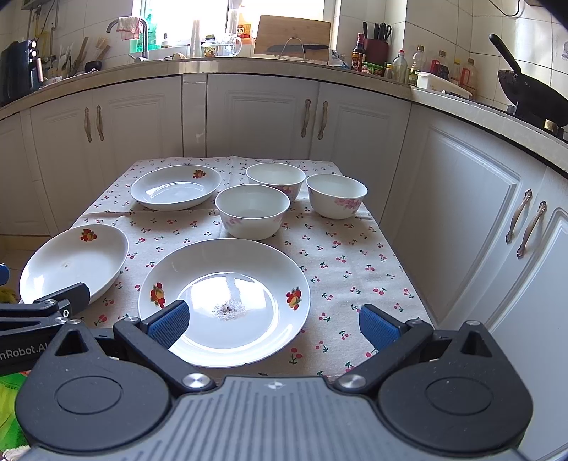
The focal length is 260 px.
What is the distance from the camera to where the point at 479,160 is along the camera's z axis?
0.54m

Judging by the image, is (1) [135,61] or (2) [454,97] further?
(1) [135,61]

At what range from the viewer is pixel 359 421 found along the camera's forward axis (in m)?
0.04

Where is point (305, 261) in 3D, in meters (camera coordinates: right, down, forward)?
(0.041, 0.026, 0.363)

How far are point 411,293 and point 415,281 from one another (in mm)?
654

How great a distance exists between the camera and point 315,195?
431 mm

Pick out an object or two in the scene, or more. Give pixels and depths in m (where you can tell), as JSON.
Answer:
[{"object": "wok", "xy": [529, 89]}, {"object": "crumbed plate", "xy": [224, 298], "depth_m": 0.291}]

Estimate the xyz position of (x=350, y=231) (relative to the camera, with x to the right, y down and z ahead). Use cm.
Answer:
(12.5, -2.0, 43.1)

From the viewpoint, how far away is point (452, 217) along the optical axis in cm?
67.7

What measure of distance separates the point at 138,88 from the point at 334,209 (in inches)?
31.96

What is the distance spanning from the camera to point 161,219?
0.42 meters

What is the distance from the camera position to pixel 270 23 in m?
0.95

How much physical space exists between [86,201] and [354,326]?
119.4 centimetres

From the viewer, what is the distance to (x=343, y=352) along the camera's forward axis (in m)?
0.25

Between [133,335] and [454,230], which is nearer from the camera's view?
[133,335]

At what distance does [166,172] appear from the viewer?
20.85 inches

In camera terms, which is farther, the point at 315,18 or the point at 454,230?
the point at 315,18

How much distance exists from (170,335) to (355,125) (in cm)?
96.7
